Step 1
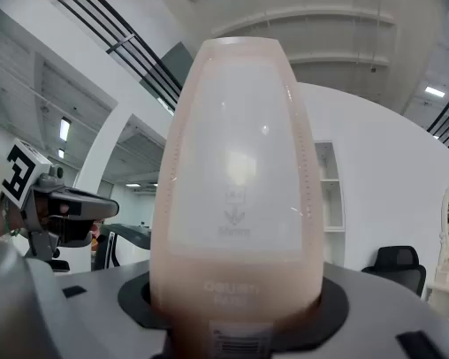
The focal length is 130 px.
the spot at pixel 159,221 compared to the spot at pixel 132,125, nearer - The spot at pixel 159,221
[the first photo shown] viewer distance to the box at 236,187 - 70mm
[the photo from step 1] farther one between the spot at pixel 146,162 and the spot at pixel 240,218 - The spot at pixel 146,162
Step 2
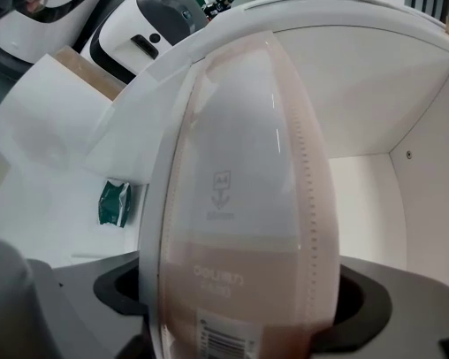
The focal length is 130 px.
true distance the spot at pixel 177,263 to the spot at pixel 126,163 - 348mm
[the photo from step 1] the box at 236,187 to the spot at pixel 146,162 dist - 3206mm
